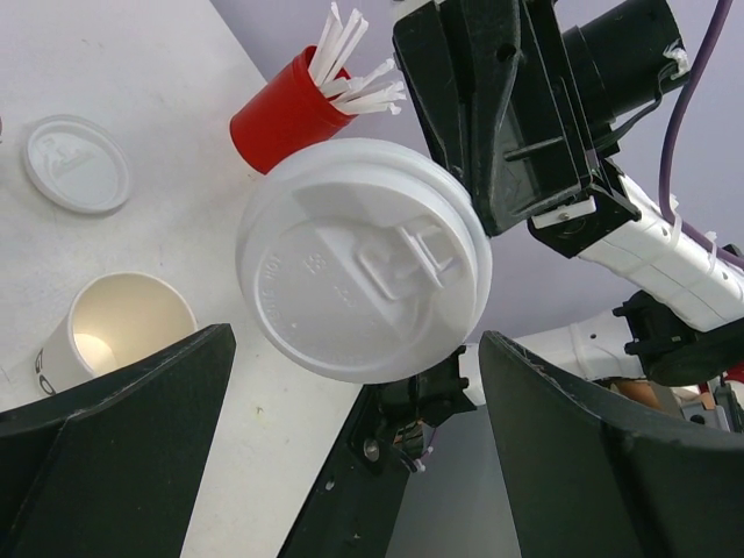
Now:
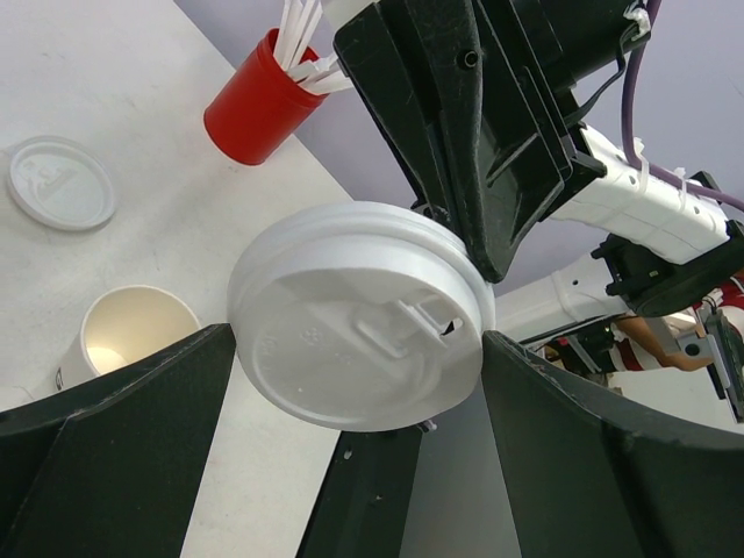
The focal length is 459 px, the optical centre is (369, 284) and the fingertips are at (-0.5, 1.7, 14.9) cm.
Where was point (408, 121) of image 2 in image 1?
[443, 100]
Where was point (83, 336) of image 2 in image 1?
[71, 319]
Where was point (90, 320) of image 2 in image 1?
[80, 302]
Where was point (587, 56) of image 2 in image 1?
[627, 92]
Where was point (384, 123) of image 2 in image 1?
[421, 101]
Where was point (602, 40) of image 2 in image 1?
[643, 78]
